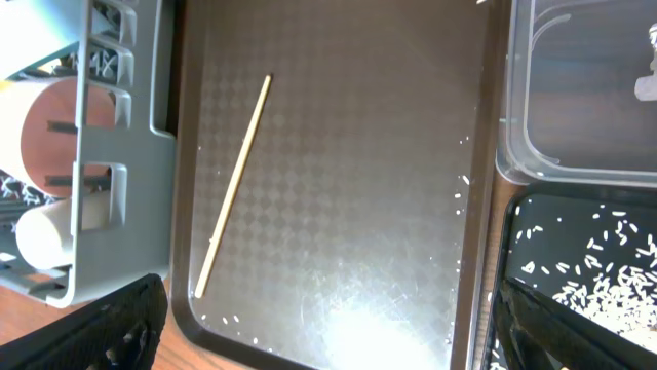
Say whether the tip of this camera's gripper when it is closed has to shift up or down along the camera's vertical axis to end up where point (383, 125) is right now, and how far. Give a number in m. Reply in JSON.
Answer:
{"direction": "up", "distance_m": 0.083}

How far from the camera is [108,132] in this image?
0.305 metres

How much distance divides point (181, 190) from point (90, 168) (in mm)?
84

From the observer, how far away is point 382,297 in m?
0.278

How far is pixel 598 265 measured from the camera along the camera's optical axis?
0.218 meters

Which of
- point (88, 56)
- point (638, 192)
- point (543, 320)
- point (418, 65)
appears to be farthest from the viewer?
point (88, 56)

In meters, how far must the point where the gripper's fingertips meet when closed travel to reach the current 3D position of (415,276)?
0.191

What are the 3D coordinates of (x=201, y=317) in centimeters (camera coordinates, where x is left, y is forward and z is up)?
(13.4, 35.9, -14.5)

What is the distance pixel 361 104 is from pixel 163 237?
0.259 meters

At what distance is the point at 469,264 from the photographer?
0.250m

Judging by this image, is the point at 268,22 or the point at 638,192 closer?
the point at 638,192

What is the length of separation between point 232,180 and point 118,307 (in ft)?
0.889

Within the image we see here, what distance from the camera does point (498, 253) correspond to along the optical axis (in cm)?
24.2

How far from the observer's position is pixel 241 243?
1.104 ft

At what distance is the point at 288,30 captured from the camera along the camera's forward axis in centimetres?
31.1

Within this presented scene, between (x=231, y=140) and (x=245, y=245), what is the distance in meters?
0.107

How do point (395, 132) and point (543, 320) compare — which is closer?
point (543, 320)

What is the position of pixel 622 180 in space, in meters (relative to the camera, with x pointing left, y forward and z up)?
(-0.191, 0.212, 0.002)

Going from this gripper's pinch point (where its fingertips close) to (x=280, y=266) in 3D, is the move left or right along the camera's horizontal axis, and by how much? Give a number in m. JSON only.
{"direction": "left", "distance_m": 0.042}

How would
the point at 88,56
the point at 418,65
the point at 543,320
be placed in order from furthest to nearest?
the point at 88,56
the point at 418,65
the point at 543,320

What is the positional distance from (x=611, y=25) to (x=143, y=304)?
29.5cm

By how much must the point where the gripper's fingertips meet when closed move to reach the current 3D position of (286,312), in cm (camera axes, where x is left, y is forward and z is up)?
(3.6, 22.1, -8.8)

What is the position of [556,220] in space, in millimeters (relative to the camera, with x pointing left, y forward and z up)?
(-160, 227, -25)

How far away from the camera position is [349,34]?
11.30 inches

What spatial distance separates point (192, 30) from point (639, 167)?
15.75 inches

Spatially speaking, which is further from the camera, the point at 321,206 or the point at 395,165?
the point at 321,206

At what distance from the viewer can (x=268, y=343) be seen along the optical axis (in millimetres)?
325
